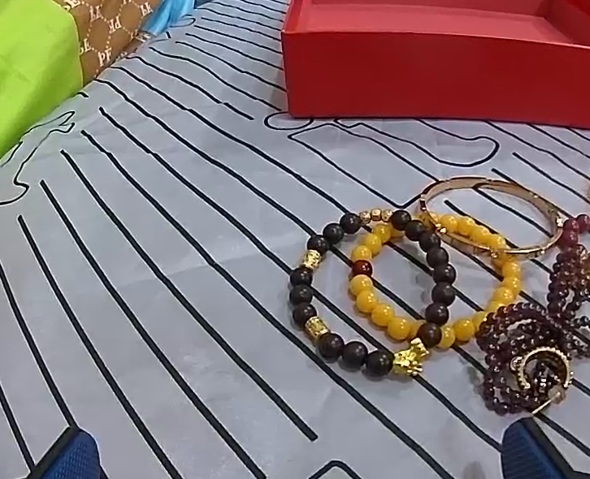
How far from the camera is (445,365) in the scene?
148mm

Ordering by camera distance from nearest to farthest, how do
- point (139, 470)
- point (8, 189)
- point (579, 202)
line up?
point (139, 470) < point (579, 202) < point (8, 189)

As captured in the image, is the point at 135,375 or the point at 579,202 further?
the point at 579,202

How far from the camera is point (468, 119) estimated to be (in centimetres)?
25.6

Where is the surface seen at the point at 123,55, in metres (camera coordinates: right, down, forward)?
(-0.146, -0.160, 0.393)

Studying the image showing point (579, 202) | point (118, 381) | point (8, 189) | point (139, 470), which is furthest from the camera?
point (8, 189)

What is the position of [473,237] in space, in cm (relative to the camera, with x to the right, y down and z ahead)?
(6.9, -0.2, 18.6)

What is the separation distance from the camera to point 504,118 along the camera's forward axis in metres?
0.251

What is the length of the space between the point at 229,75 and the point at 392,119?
0.119m

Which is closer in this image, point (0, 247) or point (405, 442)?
point (405, 442)

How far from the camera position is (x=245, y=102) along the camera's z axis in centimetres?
28.5

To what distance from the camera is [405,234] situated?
183 millimetres

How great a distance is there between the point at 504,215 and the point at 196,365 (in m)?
0.139

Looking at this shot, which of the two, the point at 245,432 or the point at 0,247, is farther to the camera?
the point at 0,247

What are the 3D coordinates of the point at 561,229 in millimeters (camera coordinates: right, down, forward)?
(109, -6, 184)

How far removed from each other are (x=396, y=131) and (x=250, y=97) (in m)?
0.093

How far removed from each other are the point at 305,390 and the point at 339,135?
14.3 cm

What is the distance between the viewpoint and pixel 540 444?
9.2 cm

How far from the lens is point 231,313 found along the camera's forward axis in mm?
169

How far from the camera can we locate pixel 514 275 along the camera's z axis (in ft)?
0.551

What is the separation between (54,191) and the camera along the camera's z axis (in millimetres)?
231

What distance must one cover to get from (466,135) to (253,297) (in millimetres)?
145

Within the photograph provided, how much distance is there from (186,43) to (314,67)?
0.575 ft
